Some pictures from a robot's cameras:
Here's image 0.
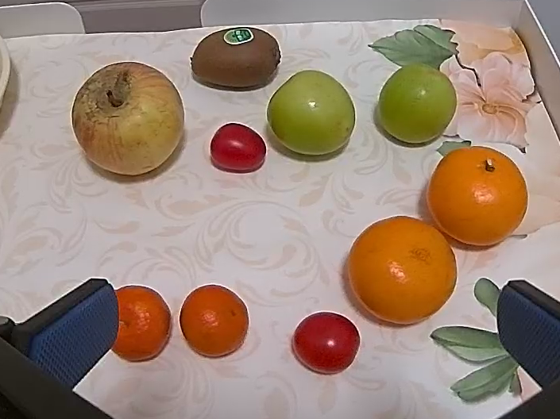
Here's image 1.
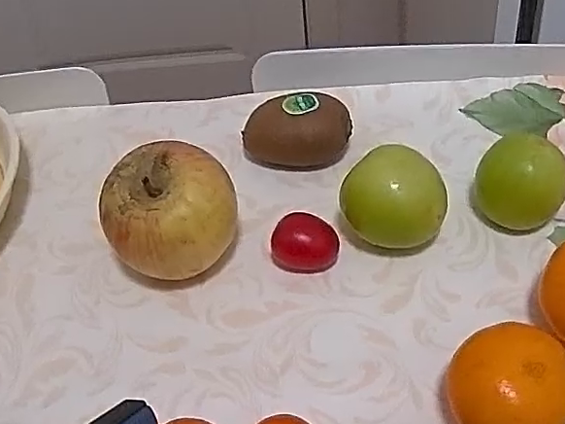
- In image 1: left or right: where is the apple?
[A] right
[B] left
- [B] left
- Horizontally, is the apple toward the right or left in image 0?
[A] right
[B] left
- [B] left
